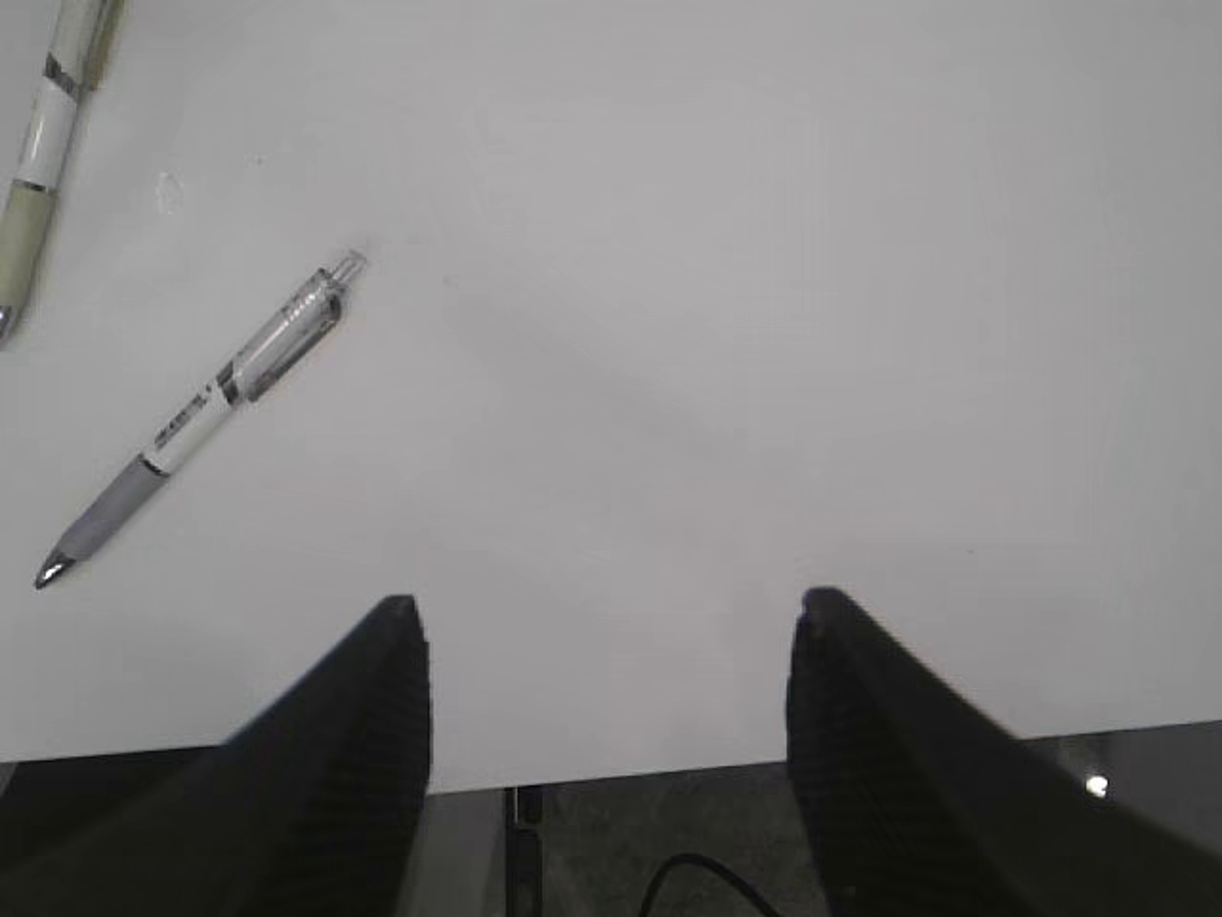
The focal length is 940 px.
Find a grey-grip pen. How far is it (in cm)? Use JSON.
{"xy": [201, 417], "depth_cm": 30.8}
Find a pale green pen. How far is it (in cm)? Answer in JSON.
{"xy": [48, 134], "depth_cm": 29.8}
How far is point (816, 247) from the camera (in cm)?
33.4
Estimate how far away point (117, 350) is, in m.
0.313
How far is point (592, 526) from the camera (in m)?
0.333
